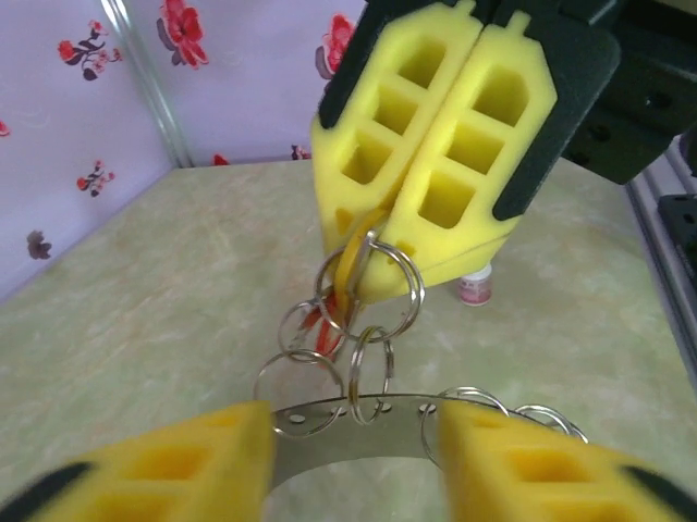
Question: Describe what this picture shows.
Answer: Yellow gripper fingers hold a yellow item with shiny rings attached above a curved strip with holes, on a mottled pale surface in front of a floral backdrop.

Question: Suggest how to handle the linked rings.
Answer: Move them slowly and gently so that they don't tangle or catch on each other.

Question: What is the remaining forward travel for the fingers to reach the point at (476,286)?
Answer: About 23.0 centimetres.

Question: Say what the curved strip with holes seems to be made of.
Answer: It seems to be made of metal.

